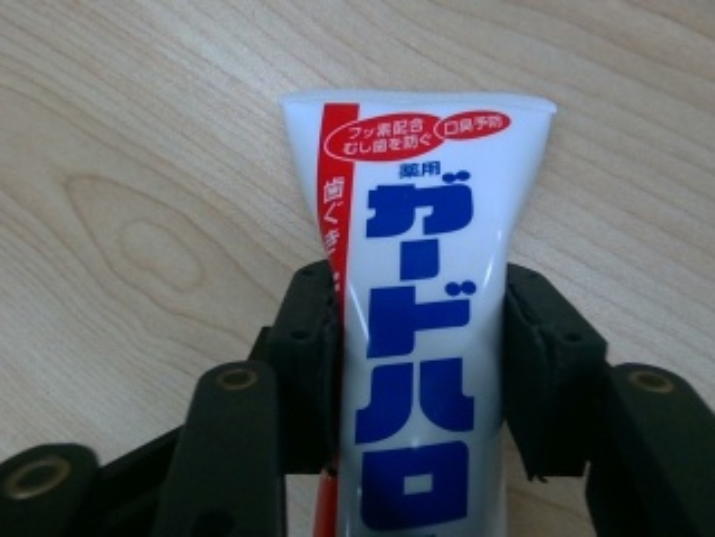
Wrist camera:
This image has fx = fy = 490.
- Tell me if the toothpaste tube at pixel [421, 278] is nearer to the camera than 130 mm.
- yes
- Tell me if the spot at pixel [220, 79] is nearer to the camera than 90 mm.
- no
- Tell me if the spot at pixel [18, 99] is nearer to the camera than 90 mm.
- no
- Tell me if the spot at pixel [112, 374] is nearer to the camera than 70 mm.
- no
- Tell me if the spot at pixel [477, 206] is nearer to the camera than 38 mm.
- no
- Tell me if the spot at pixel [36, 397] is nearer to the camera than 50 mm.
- no
